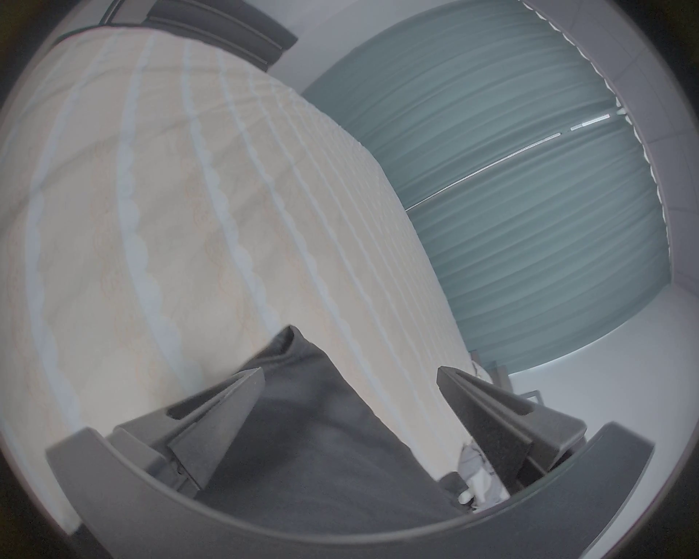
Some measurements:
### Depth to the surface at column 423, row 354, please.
~16.0 inches

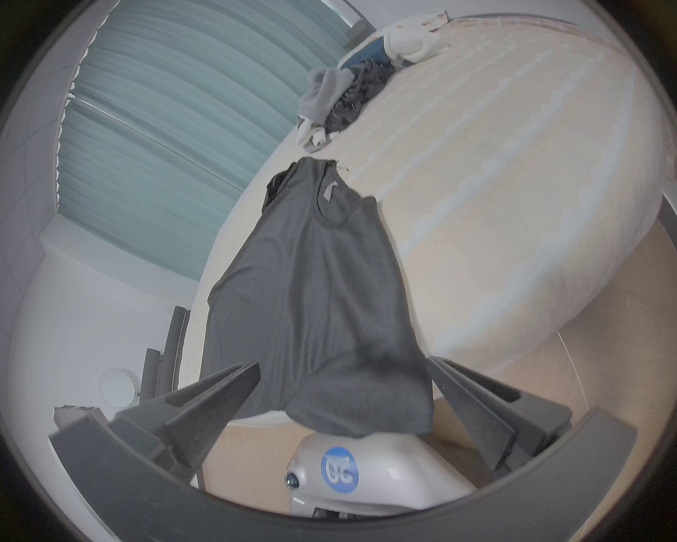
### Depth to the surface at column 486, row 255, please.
~3.9 inches

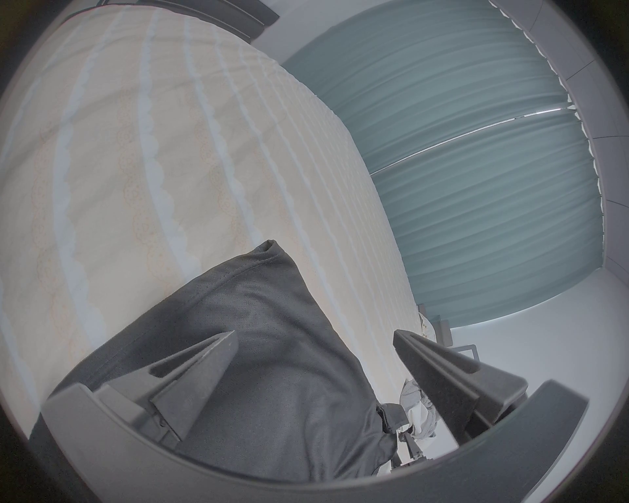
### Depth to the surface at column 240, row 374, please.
~4.4 inches

